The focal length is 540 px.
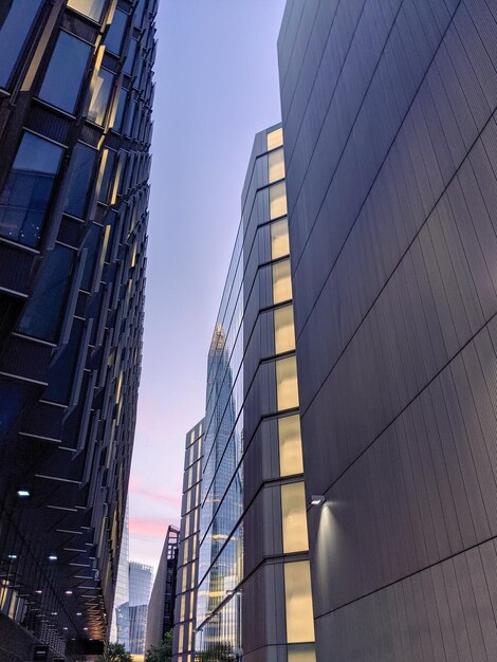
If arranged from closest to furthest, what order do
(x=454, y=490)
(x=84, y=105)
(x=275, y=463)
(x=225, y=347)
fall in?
(x=454, y=490) → (x=84, y=105) → (x=275, y=463) → (x=225, y=347)

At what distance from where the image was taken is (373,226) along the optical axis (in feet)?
49.3

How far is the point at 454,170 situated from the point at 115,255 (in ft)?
42.1

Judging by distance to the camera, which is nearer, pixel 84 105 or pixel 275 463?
pixel 84 105

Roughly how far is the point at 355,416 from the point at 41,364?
8.32 m

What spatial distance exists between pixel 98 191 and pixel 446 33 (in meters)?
9.83

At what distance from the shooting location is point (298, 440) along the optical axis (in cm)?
2503

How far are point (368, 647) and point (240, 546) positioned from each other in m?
16.8

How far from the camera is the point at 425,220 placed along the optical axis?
12.0m

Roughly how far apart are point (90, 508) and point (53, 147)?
12.3 metres

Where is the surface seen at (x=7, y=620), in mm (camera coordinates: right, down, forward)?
(-12050, 14486, 27188)

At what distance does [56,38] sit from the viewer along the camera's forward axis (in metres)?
14.3

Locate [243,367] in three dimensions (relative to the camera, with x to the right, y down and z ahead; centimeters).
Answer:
(-29, 224, 3328)

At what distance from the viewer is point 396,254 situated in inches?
527

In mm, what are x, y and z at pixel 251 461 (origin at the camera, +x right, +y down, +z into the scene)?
(138, 6827, 28375)

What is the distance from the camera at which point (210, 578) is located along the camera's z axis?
38.9 m

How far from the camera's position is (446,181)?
1123cm

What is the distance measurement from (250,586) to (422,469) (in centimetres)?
1738

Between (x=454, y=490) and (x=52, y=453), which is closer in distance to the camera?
(x=454, y=490)

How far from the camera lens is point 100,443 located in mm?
21266

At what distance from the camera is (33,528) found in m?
22.1

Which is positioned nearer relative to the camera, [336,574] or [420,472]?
[420,472]

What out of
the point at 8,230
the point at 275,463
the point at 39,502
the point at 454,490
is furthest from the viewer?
the point at 275,463
